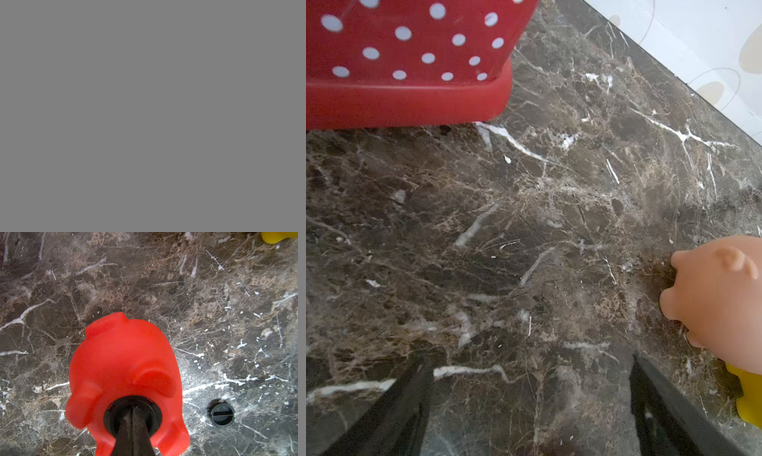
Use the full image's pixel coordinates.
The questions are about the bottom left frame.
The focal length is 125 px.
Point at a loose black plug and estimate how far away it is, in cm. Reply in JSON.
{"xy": [221, 413], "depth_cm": 18.3}
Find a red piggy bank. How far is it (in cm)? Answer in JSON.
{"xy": [125, 368], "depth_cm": 8.0}
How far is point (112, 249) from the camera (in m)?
0.172
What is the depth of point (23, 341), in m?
0.192
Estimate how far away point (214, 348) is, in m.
0.178
